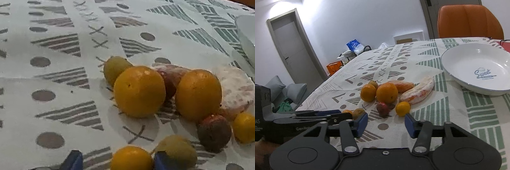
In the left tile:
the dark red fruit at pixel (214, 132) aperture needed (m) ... 0.027
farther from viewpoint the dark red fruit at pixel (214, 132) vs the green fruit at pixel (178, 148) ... dark red fruit
